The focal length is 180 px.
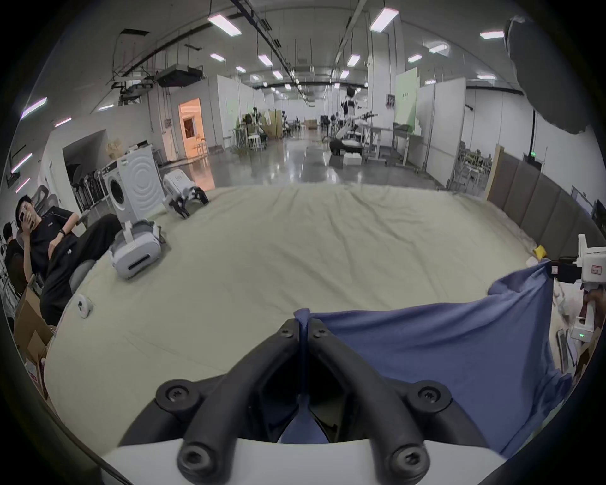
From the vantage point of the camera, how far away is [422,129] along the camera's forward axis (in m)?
2.492

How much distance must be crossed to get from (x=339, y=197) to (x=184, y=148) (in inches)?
285.65

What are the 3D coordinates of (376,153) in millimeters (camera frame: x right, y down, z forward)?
(1507, -1835, 3201)

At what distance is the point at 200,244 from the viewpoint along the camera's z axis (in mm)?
467

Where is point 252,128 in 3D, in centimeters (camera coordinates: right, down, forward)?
(-164.9, -371.2, 494.3)

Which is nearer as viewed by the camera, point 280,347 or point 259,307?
point 280,347

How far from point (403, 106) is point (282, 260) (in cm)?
424.9

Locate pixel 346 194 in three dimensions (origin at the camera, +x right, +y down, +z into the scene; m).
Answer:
(0.177, -0.197, 0.699)

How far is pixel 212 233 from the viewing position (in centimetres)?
50.6

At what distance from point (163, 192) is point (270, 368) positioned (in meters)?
2.705

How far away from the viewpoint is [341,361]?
66mm

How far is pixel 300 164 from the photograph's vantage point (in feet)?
10.520

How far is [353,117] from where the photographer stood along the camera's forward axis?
2969 millimetres

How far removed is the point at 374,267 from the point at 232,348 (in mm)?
328

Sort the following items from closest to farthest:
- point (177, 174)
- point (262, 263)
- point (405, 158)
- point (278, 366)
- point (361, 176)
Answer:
point (278, 366) → point (262, 263) → point (177, 174) → point (361, 176) → point (405, 158)

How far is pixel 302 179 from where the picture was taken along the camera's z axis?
2.473 meters

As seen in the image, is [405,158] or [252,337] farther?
[405,158]

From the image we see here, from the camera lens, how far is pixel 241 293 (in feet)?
1.099

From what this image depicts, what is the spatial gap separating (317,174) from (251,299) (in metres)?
2.603

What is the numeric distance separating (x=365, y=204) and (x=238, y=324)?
56.2cm

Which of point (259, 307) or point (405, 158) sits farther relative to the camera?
point (405, 158)

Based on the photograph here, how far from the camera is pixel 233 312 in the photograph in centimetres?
29.9

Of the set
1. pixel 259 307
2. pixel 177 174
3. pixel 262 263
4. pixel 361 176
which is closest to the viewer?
pixel 259 307
